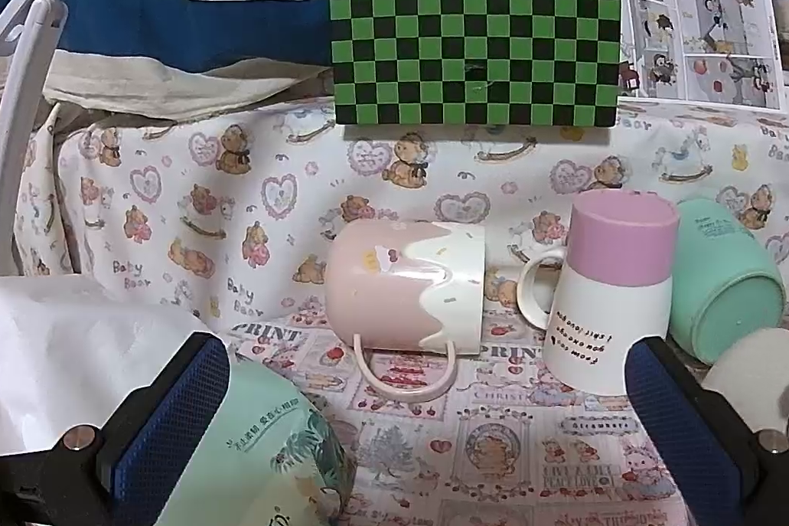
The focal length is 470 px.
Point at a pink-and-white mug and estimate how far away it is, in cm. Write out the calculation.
Position in the image: (403, 295)
Edges: (326, 307), (481, 314)
Size in the image = sqrt((481 - 326)^2 + (314 - 307)^2) = 155 px
Real size ≈ 8.9 cm
Distance = focal length * real size / size in the image = 470 * 8.9 / 155 = 27.0 cm
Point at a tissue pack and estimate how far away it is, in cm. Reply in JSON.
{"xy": [227, 502], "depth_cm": 13.3}
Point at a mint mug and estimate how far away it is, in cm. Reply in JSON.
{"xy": [725, 288], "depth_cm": 22.6}
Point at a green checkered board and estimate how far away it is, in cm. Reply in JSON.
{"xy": [472, 27], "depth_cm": 25.7}
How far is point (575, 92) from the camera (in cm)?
26.5
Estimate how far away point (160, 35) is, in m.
0.310
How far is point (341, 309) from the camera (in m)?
0.264
